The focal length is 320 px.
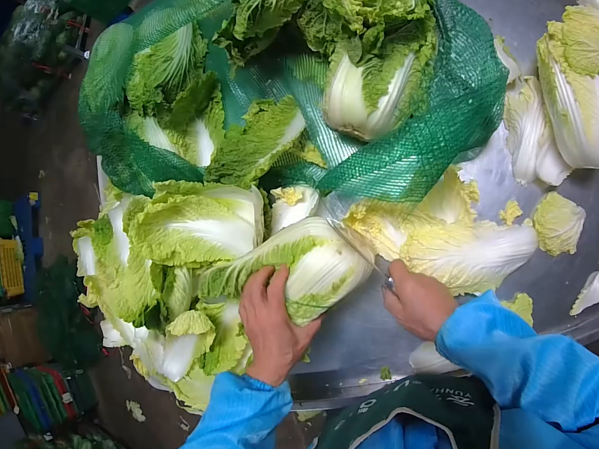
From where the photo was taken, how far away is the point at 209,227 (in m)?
0.554

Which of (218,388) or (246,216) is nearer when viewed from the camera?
(218,388)

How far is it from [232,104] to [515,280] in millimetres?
584

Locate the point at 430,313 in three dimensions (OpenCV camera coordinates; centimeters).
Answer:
(14.3, 10.0, 32.1)

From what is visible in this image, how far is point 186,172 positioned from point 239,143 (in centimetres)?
10.7

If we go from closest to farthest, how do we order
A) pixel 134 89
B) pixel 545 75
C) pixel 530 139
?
pixel 545 75
pixel 530 139
pixel 134 89

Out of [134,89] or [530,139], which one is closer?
[530,139]

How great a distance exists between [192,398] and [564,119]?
2.709 feet

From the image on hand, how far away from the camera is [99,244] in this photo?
629 mm

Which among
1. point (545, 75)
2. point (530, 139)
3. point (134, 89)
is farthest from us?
point (134, 89)

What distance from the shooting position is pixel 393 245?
0.460 m

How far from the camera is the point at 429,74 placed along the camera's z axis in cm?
39.6

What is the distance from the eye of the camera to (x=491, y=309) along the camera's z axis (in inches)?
11.81

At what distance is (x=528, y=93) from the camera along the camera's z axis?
37.5cm

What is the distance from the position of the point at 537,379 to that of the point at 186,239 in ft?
1.888

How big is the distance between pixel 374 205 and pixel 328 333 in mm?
251

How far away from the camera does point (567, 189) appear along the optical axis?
37.2 centimetres

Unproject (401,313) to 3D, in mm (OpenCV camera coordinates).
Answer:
(118, 106, 347)

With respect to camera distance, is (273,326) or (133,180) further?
(133,180)

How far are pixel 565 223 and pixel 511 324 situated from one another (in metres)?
0.190

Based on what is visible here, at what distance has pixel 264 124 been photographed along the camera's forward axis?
1.762ft

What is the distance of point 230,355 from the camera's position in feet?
1.806

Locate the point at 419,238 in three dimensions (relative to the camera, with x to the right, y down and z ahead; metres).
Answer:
(0.168, 0.019, 0.425)
